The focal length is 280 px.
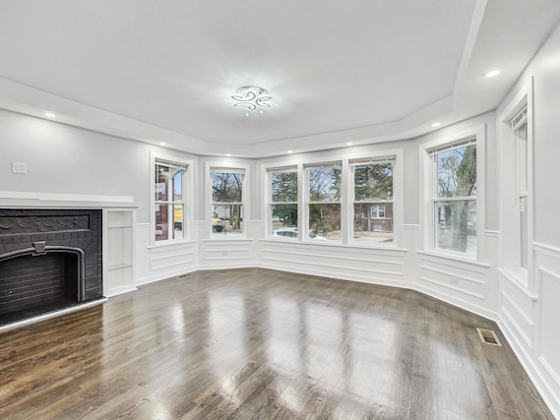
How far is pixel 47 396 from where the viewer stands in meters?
1.90

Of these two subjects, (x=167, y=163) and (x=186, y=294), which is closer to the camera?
(x=186, y=294)

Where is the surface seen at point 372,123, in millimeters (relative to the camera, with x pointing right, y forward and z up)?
(1491, 4634, 1406)

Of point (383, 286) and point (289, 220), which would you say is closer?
point (383, 286)

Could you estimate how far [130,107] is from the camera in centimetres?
380

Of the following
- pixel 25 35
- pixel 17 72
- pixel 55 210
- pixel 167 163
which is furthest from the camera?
pixel 167 163

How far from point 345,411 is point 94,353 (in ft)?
7.19

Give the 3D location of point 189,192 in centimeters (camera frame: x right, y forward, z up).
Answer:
(-189, 580, 37)

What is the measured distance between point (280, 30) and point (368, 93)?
165cm

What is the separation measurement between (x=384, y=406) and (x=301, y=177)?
4.40 meters

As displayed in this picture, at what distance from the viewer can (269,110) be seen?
3.99 metres

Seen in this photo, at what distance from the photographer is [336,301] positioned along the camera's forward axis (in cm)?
399

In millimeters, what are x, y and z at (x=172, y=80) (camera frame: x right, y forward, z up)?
(-1154, 2985, 1395)

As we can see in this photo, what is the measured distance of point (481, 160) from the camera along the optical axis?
361 centimetres

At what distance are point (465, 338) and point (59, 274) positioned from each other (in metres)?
4.99

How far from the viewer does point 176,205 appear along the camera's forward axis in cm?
565

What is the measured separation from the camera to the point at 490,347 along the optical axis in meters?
2.74

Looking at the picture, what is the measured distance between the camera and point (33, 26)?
210cm

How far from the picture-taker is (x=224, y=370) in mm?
2255

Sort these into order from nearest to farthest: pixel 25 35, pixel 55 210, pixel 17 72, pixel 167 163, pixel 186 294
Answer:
pixel 25 35 → pixel 17 72 → pixel 55 210 → pixel 186 294 → pixel 167 163

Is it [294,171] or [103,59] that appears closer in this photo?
[103,59]

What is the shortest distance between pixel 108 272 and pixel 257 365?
320cm

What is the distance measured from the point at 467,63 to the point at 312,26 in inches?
53.2
